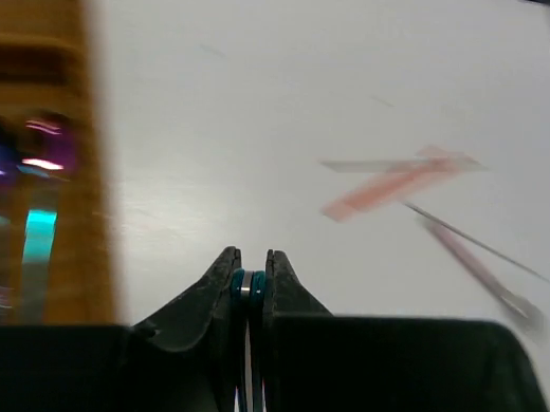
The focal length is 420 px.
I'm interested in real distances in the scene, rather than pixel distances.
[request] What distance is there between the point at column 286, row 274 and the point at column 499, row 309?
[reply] roughly 18.9 inches
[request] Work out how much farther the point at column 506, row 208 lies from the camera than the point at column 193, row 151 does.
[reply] Around 5.5 inches, I think.
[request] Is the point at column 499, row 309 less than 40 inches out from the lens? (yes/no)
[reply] Yes.
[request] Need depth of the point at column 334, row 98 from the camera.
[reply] Roughly 18.4 inches from the viewpoint.
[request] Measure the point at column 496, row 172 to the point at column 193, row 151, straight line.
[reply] They're about 15.5 inches apart.
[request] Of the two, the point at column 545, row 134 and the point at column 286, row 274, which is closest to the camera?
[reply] Looks like the point at column 286, row 274.
